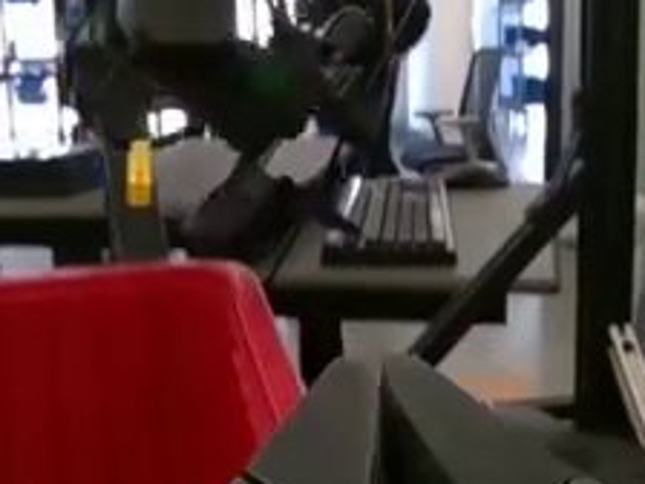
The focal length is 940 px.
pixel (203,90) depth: 572 mm.
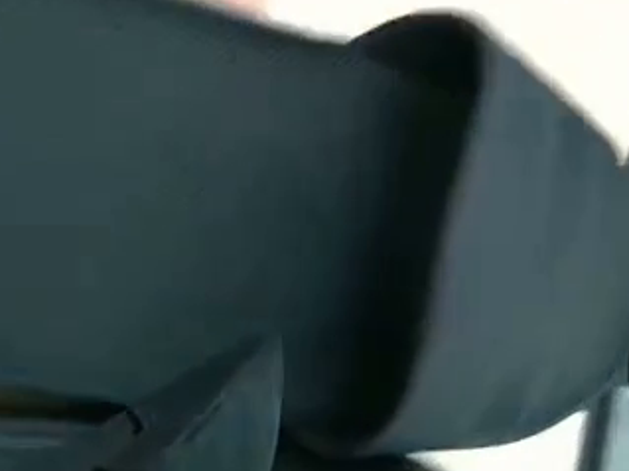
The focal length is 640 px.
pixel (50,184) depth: 122 mm.
